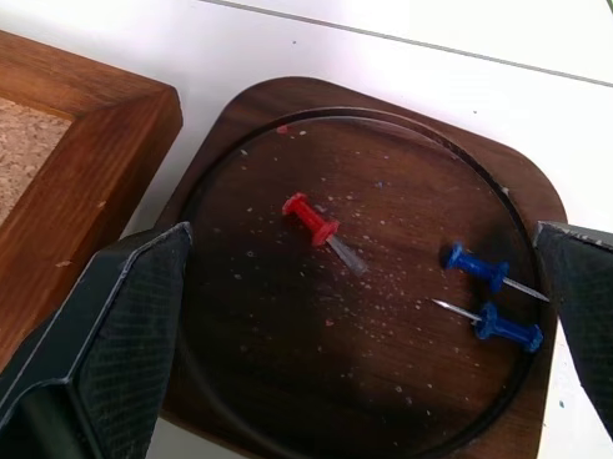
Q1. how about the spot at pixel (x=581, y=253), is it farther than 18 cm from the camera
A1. No.

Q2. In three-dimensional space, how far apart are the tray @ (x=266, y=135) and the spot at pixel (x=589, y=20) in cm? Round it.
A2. 14

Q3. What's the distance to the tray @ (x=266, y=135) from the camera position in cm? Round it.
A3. 13

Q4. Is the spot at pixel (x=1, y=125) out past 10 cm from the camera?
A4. Yes.

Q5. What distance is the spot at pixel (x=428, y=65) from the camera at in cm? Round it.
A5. 17

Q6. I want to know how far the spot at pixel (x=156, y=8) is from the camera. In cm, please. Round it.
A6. 16

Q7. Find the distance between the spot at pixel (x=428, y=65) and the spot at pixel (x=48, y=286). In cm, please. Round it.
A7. 13

